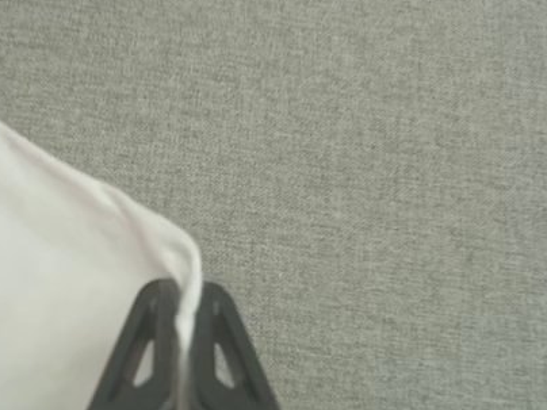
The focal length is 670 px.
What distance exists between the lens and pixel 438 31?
0.732 feet

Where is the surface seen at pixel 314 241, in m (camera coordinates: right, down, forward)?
(0.011, 0.010, 0.183)

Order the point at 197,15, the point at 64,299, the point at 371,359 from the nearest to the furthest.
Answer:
the point at 64,299 → the point at 371,359 → the point at 197,15

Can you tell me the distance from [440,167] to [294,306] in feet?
0.206

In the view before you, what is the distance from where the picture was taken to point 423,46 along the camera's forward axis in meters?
0.219

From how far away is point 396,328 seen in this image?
0.596ft

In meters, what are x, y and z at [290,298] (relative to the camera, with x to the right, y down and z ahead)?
(0.004, 0.024, 0.176)

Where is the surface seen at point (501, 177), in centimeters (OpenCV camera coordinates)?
(6.6, -0.8, 20.9)

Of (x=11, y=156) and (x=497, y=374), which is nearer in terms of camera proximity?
(x=11, y=156)

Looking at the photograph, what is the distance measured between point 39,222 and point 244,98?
0.253ft

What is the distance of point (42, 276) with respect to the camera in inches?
5.31

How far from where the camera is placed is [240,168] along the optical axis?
18.5cm

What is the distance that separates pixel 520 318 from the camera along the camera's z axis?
0.635 ft

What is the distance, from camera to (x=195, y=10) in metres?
0.201

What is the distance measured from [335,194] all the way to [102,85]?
0.235 feet

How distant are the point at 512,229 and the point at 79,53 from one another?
0.438 feet

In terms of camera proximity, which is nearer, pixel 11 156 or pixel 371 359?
pixel 11 156

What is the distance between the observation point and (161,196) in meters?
0.176

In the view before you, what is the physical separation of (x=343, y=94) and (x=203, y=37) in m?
0.044

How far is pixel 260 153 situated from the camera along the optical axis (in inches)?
7.42

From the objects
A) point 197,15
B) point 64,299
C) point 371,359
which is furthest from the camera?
point 197,15
